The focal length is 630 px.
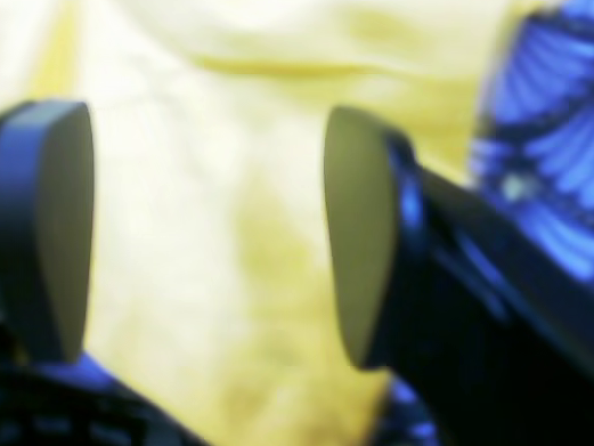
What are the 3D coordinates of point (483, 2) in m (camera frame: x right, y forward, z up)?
(0.042, 0.150, 0.051)

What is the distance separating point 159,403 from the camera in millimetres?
169

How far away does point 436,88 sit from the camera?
0.497ft

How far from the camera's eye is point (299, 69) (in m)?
0.169

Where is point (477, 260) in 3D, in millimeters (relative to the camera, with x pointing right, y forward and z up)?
(20, 77, -4)

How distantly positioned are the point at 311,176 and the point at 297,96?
0.023m

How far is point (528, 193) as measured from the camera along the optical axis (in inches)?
5.48

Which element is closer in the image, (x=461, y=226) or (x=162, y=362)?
(x=461, y=226)

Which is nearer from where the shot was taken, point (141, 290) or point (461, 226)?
point (461, 226)

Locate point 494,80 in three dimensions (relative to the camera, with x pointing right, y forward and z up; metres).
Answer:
(0.043, 0.146, 0.032)

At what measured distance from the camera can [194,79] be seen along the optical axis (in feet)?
0.603

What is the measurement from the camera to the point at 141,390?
172mm

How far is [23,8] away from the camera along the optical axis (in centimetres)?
22.3

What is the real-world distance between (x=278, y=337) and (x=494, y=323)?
8.9cm

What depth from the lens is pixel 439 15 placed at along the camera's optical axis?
154 millimetres

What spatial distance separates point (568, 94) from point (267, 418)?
0.327ft

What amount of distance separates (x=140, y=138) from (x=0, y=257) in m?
0.113

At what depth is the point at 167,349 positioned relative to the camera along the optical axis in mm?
171

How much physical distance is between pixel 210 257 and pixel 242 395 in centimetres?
3.7
